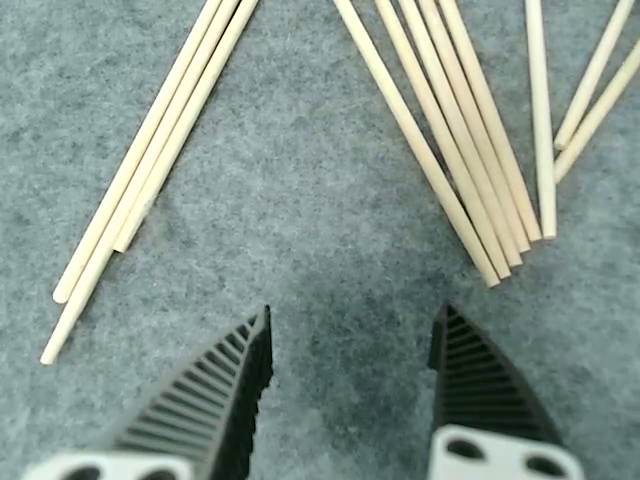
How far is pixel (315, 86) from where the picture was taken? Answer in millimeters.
170 millimeters.
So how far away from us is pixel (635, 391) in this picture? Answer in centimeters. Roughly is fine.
14 centimeters.
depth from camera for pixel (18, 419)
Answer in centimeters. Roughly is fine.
15 centimeters.
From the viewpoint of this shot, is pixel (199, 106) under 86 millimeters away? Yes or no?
No.
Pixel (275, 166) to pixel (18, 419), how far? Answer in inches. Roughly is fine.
5 inches.
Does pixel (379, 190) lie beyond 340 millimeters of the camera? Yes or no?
No.
